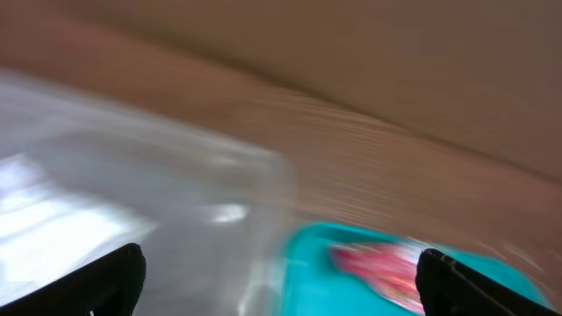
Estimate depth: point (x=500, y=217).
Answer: That's 38.3 centimetres.
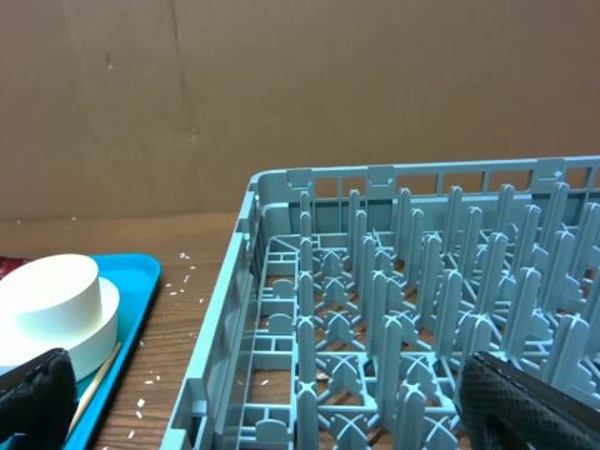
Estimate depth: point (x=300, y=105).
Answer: That's 57.6 centimetres.
